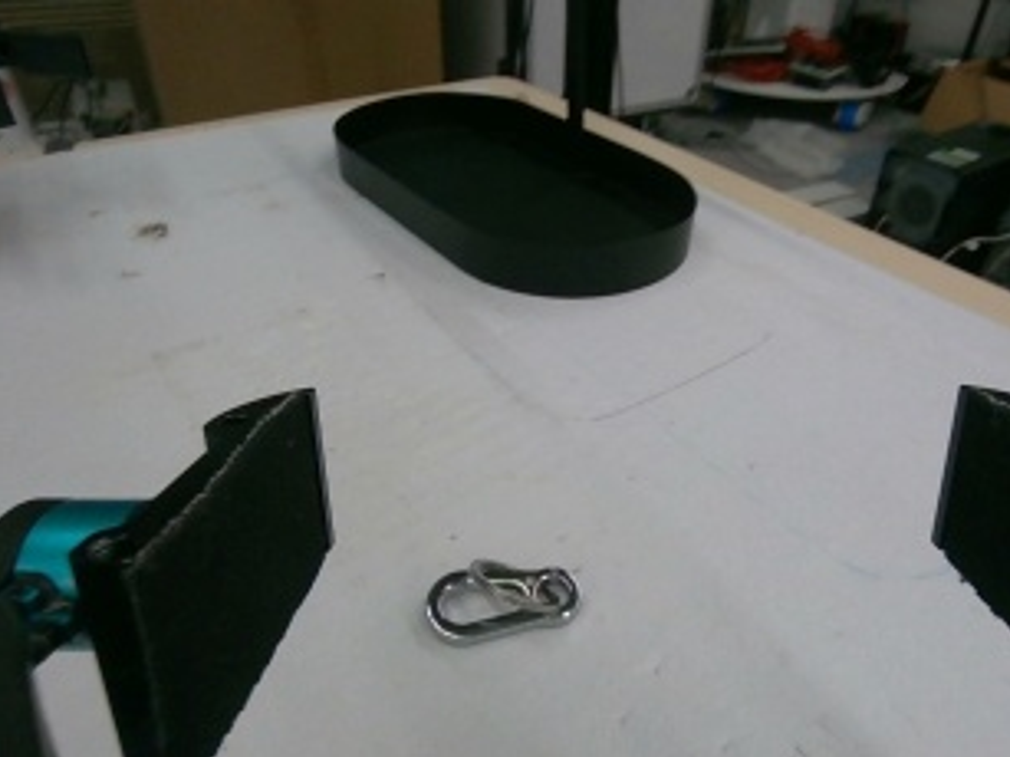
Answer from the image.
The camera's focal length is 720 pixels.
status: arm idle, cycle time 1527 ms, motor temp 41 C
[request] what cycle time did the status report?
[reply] The reported cycle time is 1527 ms.
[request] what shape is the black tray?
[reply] It's a long oval with rounded ends and straight sides.
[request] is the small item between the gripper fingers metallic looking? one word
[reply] Yes
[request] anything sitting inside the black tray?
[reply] No, it looks empty.
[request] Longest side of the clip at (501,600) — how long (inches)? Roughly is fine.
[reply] 2 in
